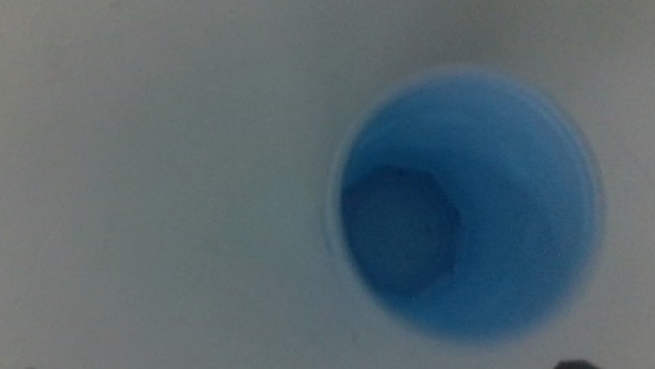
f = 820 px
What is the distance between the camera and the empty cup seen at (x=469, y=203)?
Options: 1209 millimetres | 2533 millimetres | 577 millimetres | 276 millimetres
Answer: 276 millimetres
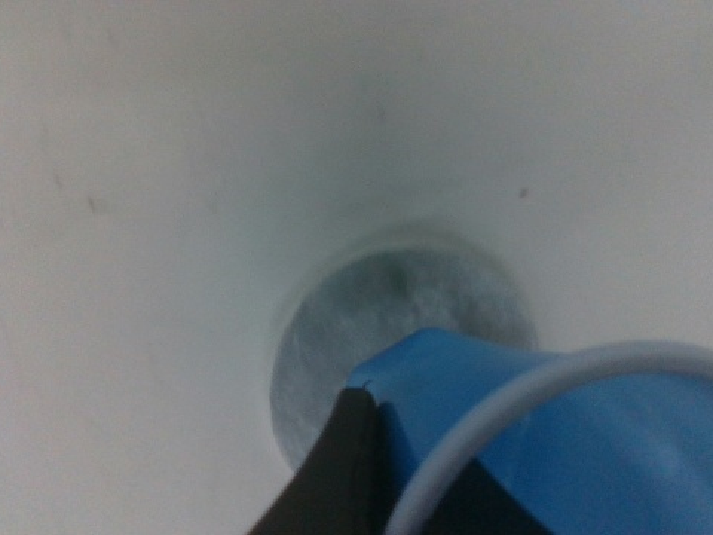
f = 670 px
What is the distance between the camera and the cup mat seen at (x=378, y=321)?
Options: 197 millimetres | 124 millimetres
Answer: 197 millimetres
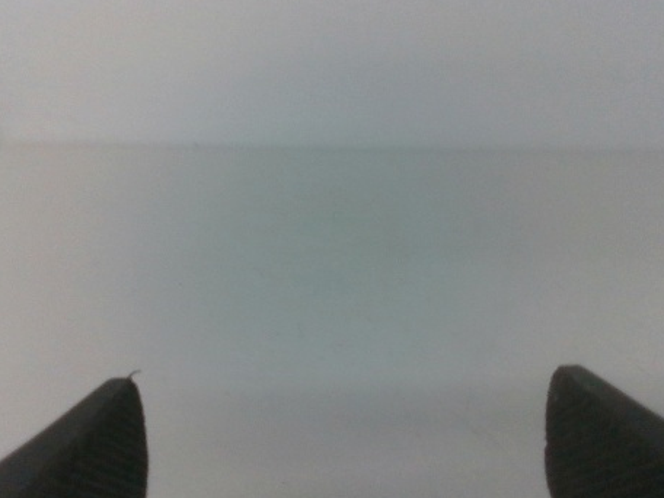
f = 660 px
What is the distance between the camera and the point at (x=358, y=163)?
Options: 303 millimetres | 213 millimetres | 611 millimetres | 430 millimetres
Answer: 611 millimetres
